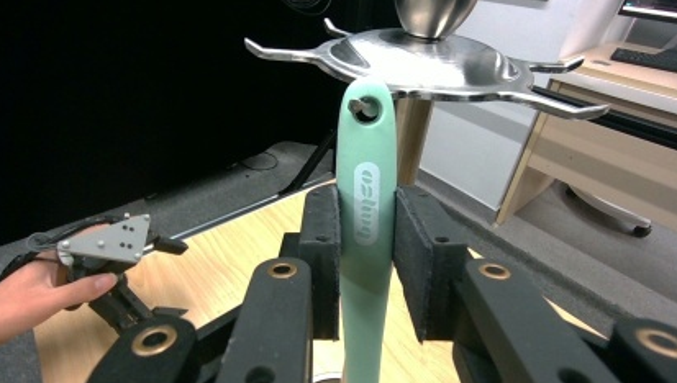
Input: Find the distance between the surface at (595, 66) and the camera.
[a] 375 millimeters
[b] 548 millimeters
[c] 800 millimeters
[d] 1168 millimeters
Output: d
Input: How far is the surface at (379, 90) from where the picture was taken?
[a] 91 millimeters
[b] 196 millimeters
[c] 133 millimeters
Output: a
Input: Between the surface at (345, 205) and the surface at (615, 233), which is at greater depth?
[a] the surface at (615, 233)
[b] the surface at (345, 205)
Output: a
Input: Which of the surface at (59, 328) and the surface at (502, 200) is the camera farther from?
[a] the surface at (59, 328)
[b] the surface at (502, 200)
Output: b
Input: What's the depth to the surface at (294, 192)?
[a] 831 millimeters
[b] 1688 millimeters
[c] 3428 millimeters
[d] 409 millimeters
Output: b
